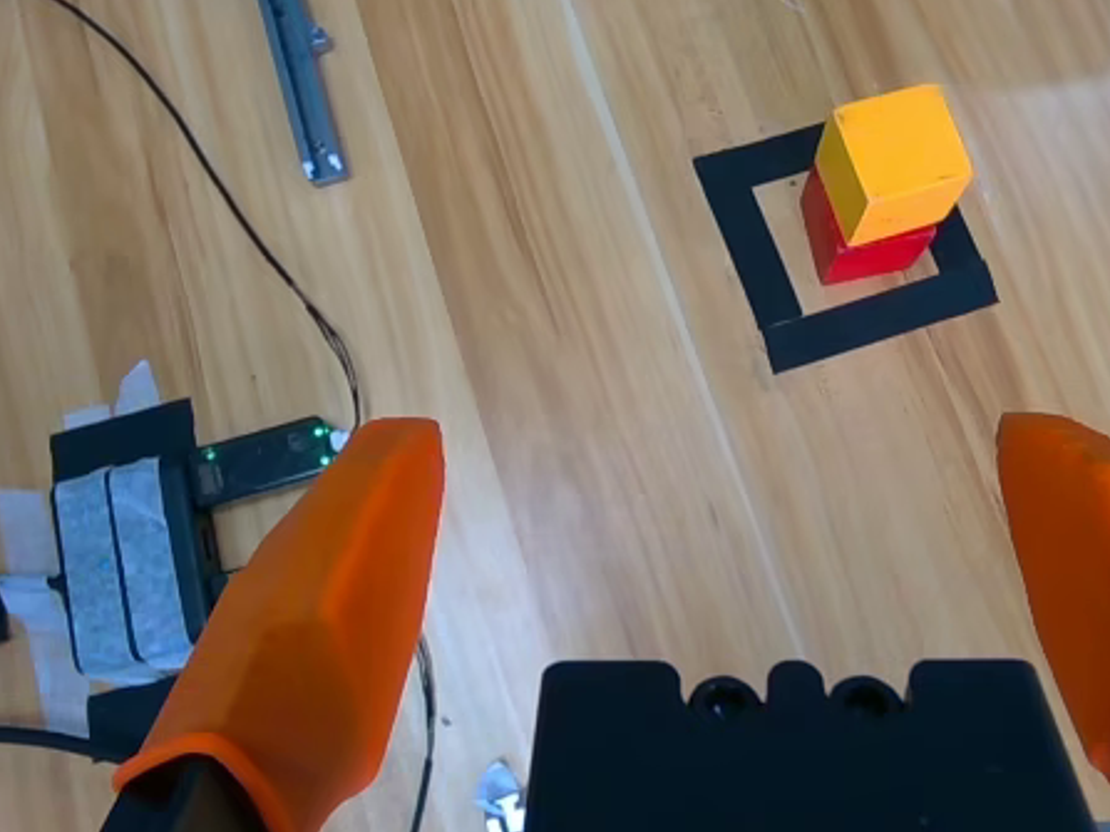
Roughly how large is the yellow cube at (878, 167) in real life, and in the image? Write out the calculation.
Actual size ≈ 5.0 cm
Opposite edges: (826, 183), (962, 143)
Size in pixels = √((962 - 826)² + (183 - 143)²) = 142 px
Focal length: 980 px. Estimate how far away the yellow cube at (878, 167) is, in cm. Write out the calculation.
Distance from the camera = focal length × actual size / size in pixels = 980 × 5.0 / 142 = 34.5 cm
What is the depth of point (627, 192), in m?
0.42
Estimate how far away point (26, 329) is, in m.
0.39
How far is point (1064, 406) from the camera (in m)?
0.40
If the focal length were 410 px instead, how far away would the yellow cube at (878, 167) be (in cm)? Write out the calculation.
Distance from the camera = focal length × actual size / size in pixels = 410 × 5.0 / 142 = 14.4 cm
